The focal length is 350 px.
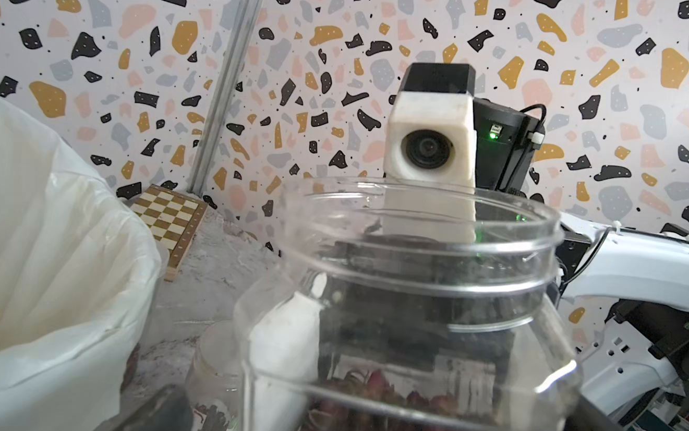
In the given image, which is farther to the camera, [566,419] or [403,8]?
[403,8]

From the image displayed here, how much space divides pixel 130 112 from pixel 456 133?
0.73 metres

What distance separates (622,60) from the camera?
0.57m

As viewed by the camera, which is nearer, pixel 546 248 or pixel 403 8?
pixel 546 248

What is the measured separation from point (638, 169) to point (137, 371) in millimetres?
829

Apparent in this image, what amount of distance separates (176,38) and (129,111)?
15.6 cm

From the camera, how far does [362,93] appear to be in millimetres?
737

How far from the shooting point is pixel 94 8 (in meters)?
0.55

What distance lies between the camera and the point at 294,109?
2.606 feet

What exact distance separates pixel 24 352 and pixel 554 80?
741mm

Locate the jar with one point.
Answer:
(402, 335)

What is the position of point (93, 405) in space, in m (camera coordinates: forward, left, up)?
(0.156, 0.103, -0.073)

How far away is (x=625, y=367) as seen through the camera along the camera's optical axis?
1.240ft

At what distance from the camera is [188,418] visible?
10.2 cm

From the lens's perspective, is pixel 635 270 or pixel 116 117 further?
pixel 116 117

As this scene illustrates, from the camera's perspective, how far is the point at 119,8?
0.57 m

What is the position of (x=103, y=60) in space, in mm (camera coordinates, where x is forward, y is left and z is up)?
(597, 393, 240)

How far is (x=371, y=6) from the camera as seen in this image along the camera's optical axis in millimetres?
698
